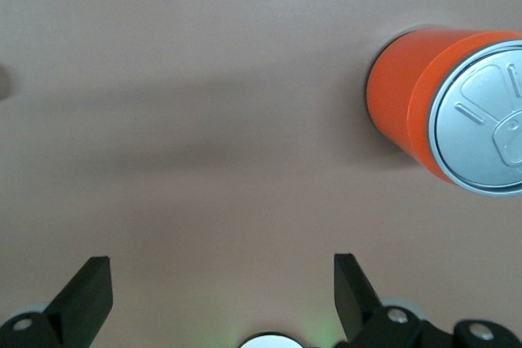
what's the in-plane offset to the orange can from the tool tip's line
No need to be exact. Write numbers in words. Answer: twenty-three centimetres right; six centimetres up
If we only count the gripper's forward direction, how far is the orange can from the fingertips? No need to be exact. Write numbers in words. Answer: twenty-two centimetres
